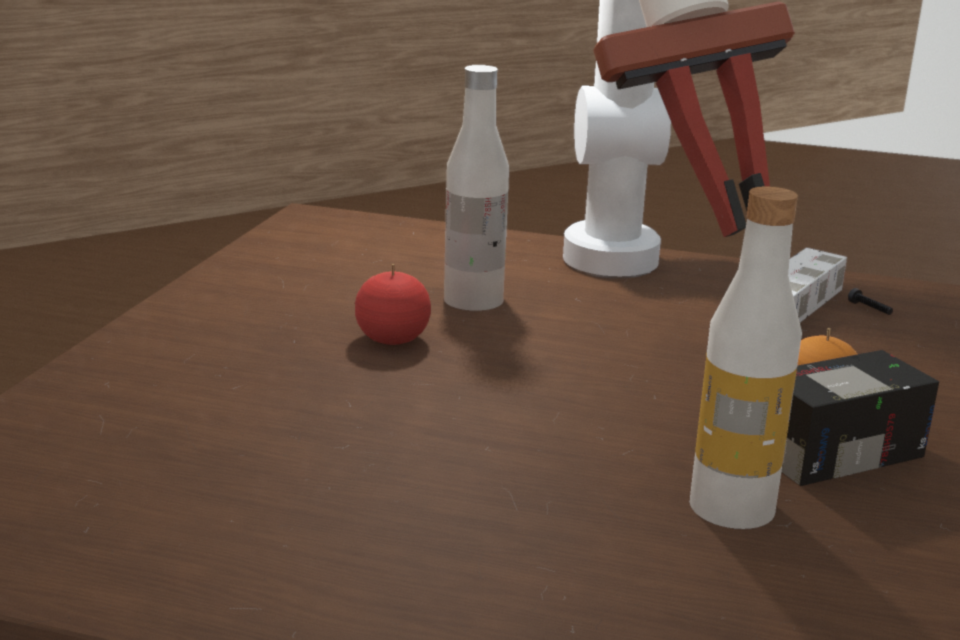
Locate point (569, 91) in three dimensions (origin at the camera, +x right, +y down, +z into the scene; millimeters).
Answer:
(367, -936, 4886)

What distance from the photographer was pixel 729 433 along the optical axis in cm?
79.7

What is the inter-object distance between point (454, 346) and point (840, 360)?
13.56 inches

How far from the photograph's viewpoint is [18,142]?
12.237 feet

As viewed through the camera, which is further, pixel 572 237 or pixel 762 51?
pixel 572 237

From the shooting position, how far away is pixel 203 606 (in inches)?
28.41

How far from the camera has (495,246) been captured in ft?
3.78

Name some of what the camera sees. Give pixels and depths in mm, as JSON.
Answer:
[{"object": "bolt", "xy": [859, 297], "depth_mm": 1212}]

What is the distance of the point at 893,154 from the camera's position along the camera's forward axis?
532.6 centimetres

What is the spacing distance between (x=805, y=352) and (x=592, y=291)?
0.30 m

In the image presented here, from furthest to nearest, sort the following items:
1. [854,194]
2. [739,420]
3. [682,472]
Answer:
[854,194]
[682,472]
[739,420]

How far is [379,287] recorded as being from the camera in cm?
105.8

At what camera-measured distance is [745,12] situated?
2.736 feet

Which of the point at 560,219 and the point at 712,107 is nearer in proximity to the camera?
the point at 560,219

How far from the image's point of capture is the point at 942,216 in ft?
14.71

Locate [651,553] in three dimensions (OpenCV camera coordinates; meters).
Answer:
(0.114, 0.155, 0.790)

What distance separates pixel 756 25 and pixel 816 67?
5136 mm

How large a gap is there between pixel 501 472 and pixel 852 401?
261mm
